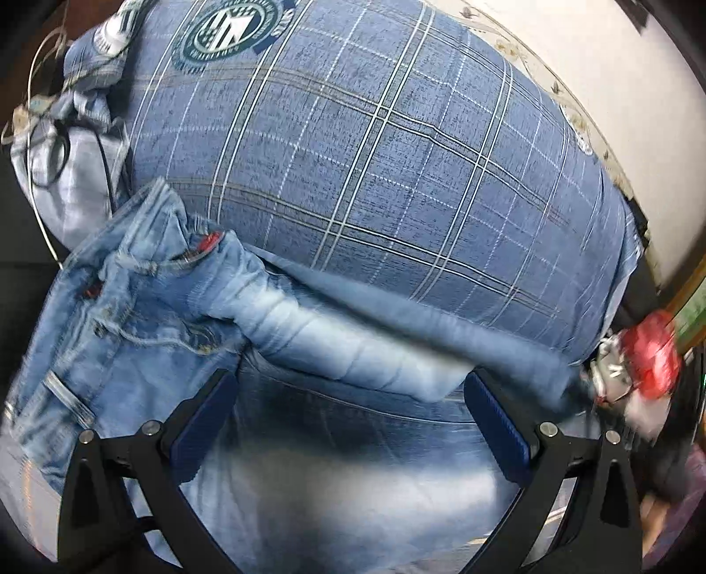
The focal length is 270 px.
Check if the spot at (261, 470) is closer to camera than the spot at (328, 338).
Yes.
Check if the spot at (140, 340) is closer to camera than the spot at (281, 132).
Yes.
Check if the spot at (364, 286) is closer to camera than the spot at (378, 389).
No.
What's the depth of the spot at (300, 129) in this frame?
From the lens, the spot at (300, 129) is about 10.4 inches away.
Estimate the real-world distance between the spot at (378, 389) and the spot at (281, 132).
The estimated distance from the spot at (281, 132) to the spot at (378, 389) is 11.7 inches.
